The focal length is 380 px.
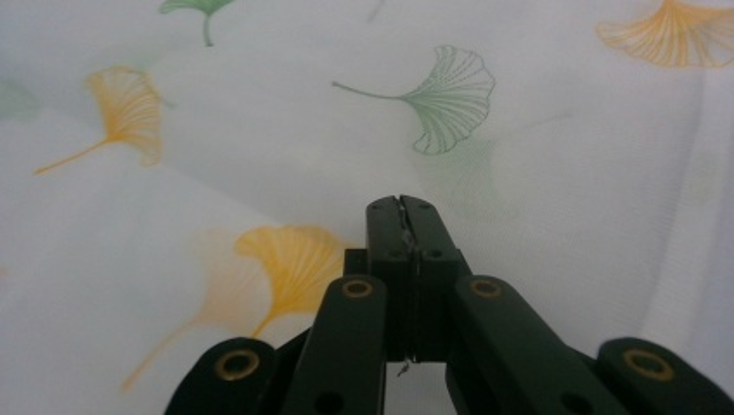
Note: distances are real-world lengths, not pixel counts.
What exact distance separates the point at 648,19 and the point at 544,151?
94 millimetres

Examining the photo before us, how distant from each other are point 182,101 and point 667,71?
0.709ft

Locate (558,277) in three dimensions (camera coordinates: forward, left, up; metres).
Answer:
(0.130, -0.067, -0.025)

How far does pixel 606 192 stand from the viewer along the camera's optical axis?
139mm

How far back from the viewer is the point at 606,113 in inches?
5.99

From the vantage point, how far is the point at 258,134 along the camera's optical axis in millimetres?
165

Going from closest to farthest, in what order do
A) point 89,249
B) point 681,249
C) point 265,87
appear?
point 681,249 < point 89,249 < point 265,87

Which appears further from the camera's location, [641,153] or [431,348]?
[641,153]

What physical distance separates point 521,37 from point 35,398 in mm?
237

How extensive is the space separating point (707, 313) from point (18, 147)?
284 millimetres

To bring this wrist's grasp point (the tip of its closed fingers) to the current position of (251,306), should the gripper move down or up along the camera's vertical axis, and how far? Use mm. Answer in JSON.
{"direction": "down", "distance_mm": 30}

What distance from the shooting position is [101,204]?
0.159 m

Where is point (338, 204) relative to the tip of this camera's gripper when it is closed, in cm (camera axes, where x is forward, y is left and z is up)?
(3.7, 2.0, 0.7)

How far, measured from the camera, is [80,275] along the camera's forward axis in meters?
0.146

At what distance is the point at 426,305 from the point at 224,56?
0.545 ft

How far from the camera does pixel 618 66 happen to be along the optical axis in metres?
0.161

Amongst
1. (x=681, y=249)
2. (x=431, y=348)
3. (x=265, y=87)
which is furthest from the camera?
(x=265, y=87)

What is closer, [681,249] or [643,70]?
[681,249]

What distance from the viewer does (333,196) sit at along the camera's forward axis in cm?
15.1

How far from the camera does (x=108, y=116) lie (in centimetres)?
17.9

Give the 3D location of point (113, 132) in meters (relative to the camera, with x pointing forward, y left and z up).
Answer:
(0.175, 0.118, 0.035)

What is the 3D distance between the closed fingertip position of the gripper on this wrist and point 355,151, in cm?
5.6

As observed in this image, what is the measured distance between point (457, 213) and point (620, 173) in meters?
0.063

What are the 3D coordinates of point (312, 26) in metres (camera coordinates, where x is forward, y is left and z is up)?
(0.188, 0.027, 0.091)

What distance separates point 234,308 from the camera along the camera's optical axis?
13.6 cm

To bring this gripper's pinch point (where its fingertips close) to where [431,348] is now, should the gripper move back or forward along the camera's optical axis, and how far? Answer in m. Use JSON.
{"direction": "back", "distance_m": 0.035}

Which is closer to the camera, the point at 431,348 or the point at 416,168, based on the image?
the point at 431,348
